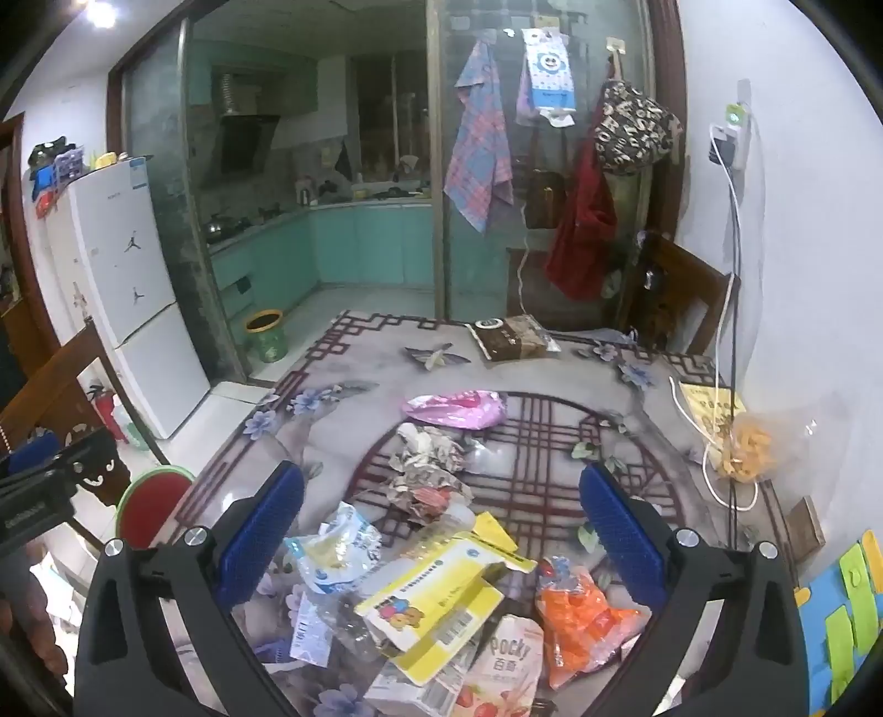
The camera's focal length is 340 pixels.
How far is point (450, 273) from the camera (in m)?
1.203
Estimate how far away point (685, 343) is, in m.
0.700
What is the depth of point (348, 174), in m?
2.758
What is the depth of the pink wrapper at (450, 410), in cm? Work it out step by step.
Physical span ≈ 14.5 cm
Edge pixels: (403, 410), (505, 410)
Span in pixels = 505 - 403 = 102 px
Distance from the camera = focal length * physical span / span in pixels = 340 * 14.5 / 102 = 48.3 cm
